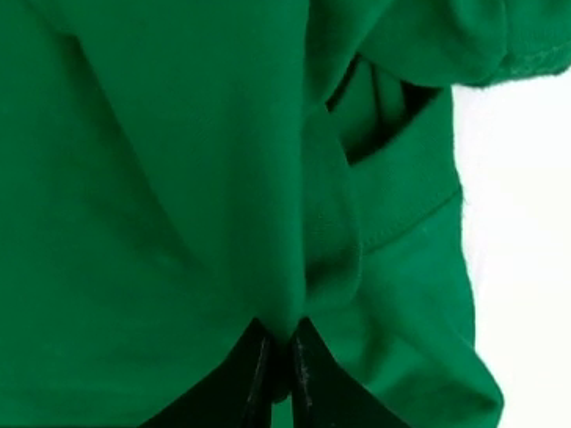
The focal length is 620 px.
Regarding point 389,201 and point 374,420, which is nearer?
point 374,420

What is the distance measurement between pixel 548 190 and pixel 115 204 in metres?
0.127

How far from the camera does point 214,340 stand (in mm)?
164

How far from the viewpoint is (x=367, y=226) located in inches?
6.07

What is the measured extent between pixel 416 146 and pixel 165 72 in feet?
0.214

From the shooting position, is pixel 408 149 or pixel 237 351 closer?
pixel 237 351

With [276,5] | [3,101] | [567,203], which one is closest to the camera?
[276,5]

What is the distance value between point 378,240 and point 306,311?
0.026 metres

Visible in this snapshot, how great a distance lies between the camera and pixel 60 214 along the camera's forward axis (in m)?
0.150

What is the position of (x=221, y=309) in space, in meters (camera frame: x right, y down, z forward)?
(-0.017, 0.026, 0.163)

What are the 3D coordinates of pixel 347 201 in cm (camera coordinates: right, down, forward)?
(1.5, -0.3, 14.9)

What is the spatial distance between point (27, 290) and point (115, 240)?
25mm

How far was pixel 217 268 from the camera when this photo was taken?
14.0 centimetres

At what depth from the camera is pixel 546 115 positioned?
0.602 ft

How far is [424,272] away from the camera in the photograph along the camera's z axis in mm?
165

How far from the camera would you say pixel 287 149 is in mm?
123

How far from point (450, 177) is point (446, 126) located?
14mm

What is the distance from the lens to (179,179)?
0.133 meters

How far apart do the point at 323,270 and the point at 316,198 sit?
0.73 inches

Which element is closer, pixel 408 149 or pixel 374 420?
pixel 374 420

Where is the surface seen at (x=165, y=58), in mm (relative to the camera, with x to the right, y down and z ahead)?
(-23, -30, 122)

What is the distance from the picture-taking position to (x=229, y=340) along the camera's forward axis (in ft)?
0.542

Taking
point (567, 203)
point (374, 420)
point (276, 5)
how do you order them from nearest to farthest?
point (374, 420), point (276, 5), point (567, 203)
